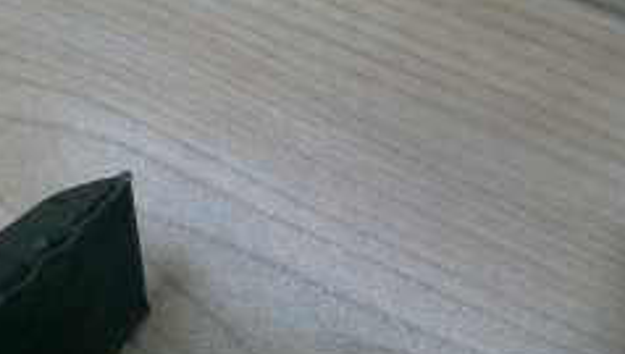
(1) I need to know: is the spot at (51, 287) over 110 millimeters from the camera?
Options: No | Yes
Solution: No
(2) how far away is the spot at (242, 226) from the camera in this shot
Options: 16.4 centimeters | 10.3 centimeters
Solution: 10.3 centimeters
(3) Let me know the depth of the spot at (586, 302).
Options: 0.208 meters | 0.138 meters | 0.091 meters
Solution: 0.091 meters
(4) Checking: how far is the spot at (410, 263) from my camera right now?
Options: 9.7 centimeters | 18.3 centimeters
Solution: 9.7 centimeters
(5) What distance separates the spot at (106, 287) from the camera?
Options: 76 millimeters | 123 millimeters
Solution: 76 millimeters
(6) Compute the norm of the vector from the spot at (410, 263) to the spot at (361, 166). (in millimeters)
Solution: 20 millimeters
